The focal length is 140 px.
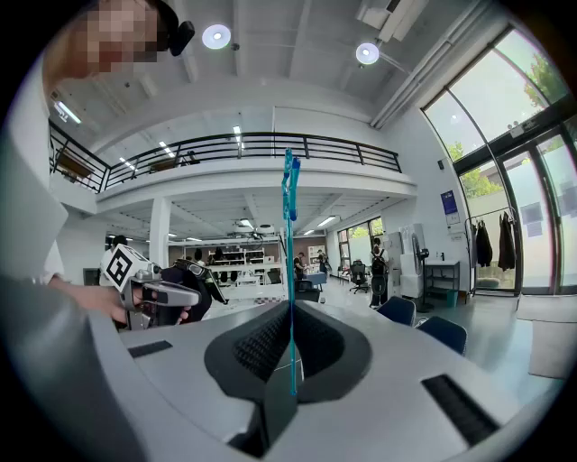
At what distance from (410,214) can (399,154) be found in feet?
5.915

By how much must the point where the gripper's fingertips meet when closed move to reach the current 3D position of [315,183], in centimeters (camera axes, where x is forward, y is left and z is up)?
(219.6, -41.9, 92.8)

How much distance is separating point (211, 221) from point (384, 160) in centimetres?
573.2

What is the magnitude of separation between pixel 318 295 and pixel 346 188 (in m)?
2.000

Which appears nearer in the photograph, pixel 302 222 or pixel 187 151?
pixel 187 151

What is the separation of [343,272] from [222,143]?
20.387 ft

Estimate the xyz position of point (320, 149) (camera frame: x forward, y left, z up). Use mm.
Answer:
(2748, -646, 1887)

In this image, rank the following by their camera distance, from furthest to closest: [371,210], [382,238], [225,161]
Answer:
[371,210], [382,238], [225,161]

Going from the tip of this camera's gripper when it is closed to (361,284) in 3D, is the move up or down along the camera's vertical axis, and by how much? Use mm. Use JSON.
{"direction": "down", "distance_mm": 1986}

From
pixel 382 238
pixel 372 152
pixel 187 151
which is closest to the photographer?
pixel 187 151

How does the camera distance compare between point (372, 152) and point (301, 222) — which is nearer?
point (372, 152)

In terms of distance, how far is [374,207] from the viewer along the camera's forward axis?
4.345 metres

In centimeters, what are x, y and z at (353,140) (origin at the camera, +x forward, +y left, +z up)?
(309.8, -168.7, 252.7)

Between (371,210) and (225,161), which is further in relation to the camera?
(371,210)

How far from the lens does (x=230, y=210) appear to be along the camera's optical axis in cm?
369.6

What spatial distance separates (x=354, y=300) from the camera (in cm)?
398.2

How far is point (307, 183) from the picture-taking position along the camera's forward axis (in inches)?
89.65

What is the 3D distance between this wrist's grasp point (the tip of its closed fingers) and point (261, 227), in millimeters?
2169

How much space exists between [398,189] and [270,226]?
3052 millimetres

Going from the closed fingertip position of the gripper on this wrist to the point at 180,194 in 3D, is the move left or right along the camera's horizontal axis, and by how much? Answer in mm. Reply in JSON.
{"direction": "left", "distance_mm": 1906}

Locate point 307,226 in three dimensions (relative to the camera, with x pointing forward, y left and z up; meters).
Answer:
(5.143, -0.616, 0.242)

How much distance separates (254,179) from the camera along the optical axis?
2.132 metres

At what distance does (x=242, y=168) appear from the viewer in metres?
2.036

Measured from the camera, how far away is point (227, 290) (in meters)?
2.253

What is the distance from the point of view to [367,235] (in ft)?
17.552

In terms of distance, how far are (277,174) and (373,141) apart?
3.389m

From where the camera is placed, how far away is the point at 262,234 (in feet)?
7.125
